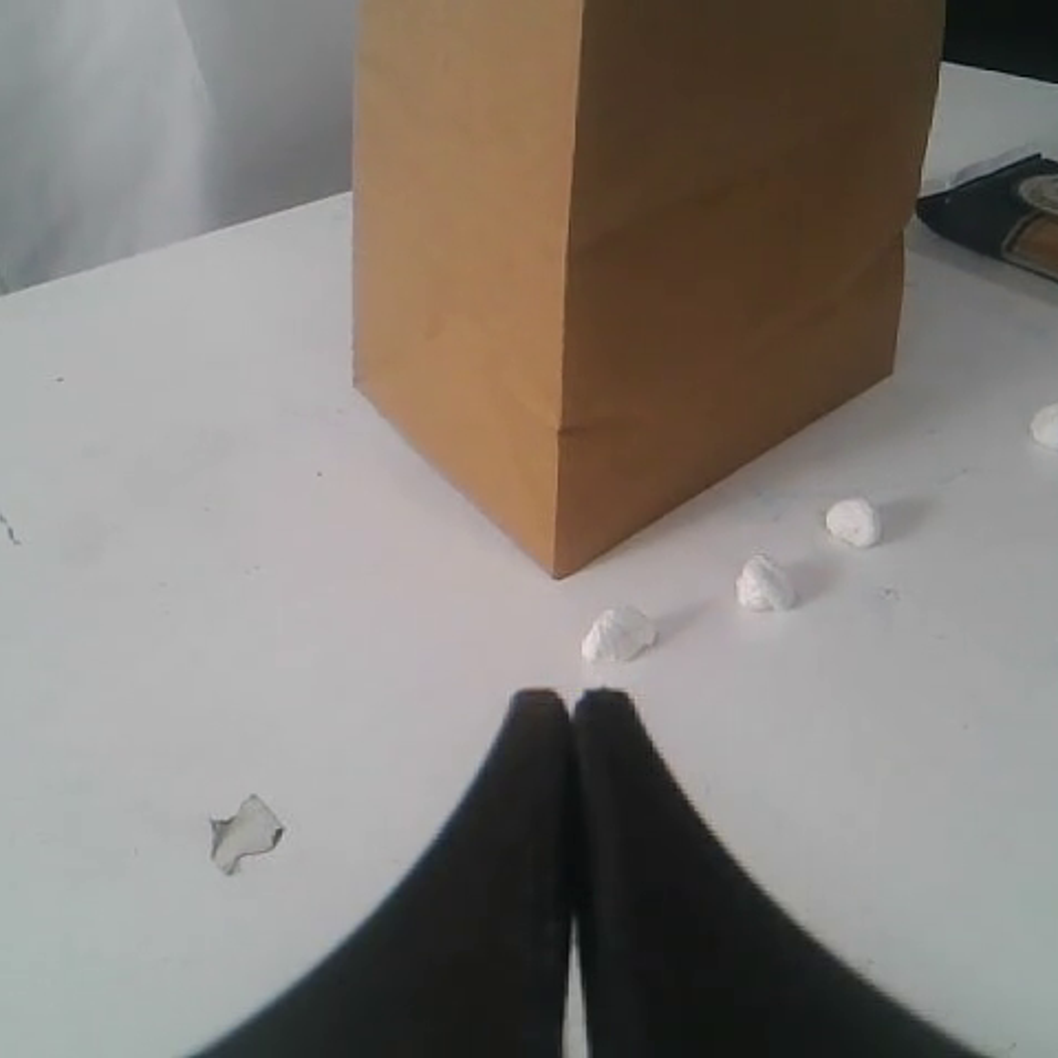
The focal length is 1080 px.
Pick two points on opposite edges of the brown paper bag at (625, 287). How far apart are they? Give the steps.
True size ≈ 23.3 cm
Endpoints: (355, 287), (900, 287)
Size in the image = 900 − 355 = 545 px
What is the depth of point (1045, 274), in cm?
56.9
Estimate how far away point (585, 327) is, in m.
0.333
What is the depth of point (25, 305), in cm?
65.7
